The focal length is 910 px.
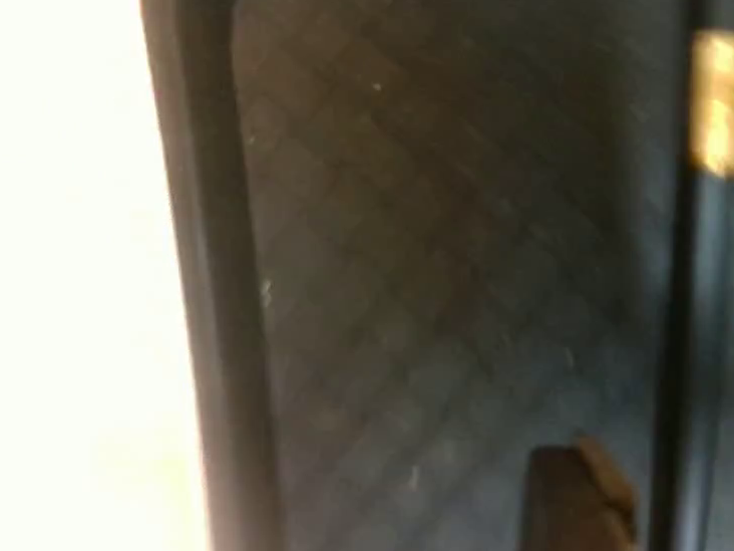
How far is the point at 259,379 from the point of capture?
0.576 ft

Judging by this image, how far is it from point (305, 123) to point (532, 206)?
45mm

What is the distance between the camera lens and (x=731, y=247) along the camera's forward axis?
0.530ft

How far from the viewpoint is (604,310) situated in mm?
165

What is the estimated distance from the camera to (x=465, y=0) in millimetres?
163

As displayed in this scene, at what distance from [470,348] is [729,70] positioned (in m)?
0.07

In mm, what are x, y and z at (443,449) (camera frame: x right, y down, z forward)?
(14, 33, 171)

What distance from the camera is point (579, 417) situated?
16.7 centimetres

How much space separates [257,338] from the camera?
17.5cm

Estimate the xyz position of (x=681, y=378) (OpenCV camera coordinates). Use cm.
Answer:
(5.6, 1.8, 16.5)

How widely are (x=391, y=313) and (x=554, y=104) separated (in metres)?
0.05

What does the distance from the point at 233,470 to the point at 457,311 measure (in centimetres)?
5.4

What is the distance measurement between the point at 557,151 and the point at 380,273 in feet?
0.13

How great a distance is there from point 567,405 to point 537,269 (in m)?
0.03

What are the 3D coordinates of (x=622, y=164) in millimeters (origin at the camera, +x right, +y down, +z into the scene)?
(45, -20, 162)

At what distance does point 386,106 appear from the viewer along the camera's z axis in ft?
0.55

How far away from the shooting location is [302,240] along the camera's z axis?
171 millimetres

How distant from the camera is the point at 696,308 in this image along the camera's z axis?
163 millimetres
